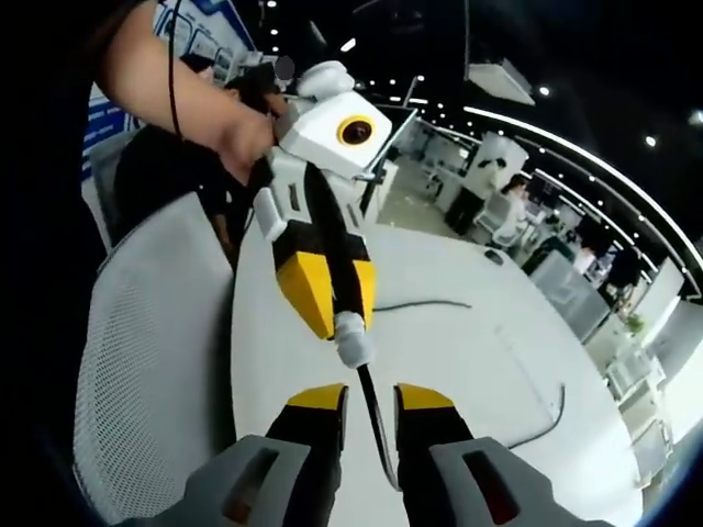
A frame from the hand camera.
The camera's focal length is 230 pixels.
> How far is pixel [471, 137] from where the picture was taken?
4530 millimeters
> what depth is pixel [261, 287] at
377 millimeters
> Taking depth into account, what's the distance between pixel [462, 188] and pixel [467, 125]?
2677 millimeters
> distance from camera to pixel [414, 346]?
390 millimeters
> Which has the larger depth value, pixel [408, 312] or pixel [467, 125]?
pixel [467, 125]
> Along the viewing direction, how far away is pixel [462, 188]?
3257 millimeters
